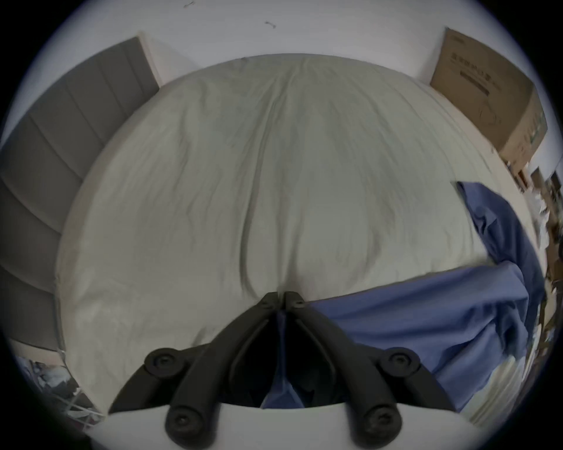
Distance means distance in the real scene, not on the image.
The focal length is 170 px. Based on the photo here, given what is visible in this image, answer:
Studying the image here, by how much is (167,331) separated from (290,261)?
4.63 inches

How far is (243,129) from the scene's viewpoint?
7.46 inches

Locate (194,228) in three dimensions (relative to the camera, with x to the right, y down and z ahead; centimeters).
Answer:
(-7.6, 0.3, 13.3)

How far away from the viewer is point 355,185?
142 mm

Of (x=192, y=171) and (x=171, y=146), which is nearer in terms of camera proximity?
(x=192, y=171)

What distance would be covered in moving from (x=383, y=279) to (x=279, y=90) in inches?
13.31

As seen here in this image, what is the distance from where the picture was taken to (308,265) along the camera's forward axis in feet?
0.378

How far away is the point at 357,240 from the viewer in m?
0.120

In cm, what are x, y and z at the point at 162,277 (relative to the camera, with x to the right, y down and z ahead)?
(-10.4, 4.5, 11.6)

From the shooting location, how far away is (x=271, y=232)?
12.7 cm

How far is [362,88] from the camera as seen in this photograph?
0.259 metres

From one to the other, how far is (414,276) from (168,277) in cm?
20.5

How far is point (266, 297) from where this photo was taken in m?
0.103

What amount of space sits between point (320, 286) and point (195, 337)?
101 millimetres

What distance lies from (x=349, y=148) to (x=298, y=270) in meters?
0.142

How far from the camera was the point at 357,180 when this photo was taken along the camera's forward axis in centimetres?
14.4

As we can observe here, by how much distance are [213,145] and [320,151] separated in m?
0.129

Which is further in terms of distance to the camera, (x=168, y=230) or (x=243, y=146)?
(x=243, y=146)

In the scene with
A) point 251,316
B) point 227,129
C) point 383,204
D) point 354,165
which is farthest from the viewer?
point 227,129

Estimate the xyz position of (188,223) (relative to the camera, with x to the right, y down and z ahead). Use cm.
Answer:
(-8.4, -0.2, 13.6)

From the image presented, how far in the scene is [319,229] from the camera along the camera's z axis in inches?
4.96

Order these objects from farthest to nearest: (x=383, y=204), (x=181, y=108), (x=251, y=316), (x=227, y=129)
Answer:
(x=181, y=108), (x=227, y=129), (x=383, y=204), (x=251, y=316)

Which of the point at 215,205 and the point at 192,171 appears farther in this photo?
the point at 192,171
